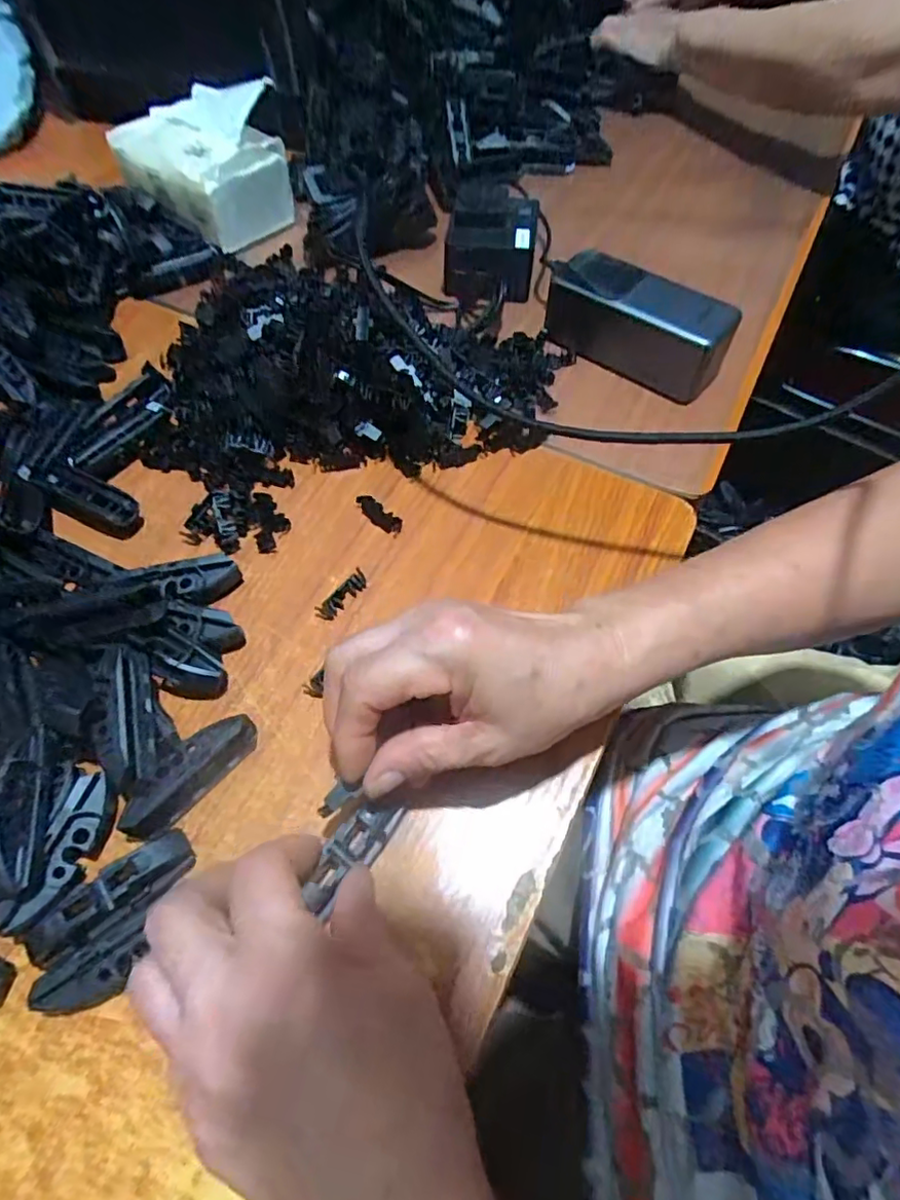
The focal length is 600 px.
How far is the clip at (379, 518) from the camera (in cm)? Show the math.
Opposite edges: (356, 498), (400, 532)
True size ≈ 3.6 cm
Apparent size = √((400 − 356)² + (532 − 498)²) = 56 px
Depth = focal length × true size / apparent size = 600 × 3.6 / 56 = 38.6 cm
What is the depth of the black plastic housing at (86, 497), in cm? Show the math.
Opposite edges: (33, 473), (142, 525)
True size ≈ 7.7 cm
Apparent size = √((142 − 33)² + (525 − 473)²) = 121 px
Depth = focal length × true size / apparent size = 600 × 7.7 / 121 = 38.2 cm
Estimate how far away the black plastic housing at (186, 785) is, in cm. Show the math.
Opposite edges: (124, 834), (248, 716)
True size ≈ 8.4 cm
Apparent size = √((248 − 124)² + (834 − 716)²) = 171 px
Depth = focal length × true size / apparent size = 600 × 8.4 / 171 = 29.5 cm
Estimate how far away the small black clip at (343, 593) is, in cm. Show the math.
Opposite edges: (319, 618), (364, 575)
True size ≈ 3.7 cm
Apparent size = √((364 − 319)² + (618 − 575)²) = 62 px
Depth = focal length × true size / apparent size = 600 × 3.7 / 62 = 35.8 cm
